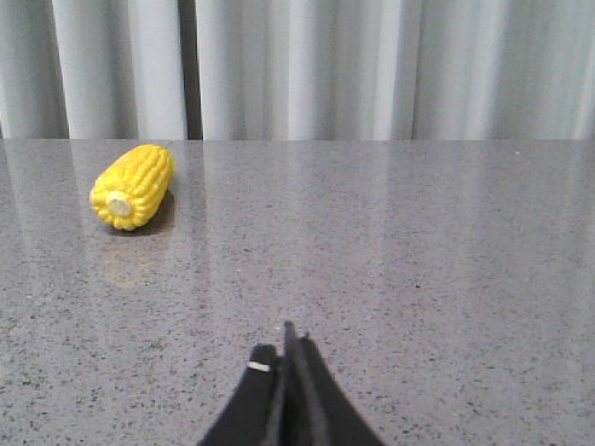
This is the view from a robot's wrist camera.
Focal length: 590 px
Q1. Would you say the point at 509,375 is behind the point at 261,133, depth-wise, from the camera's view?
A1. no

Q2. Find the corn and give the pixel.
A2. 134,185

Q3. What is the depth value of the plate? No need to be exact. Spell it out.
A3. no plate visible

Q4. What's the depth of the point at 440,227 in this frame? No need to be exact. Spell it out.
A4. four hundred eighty-four millimetres

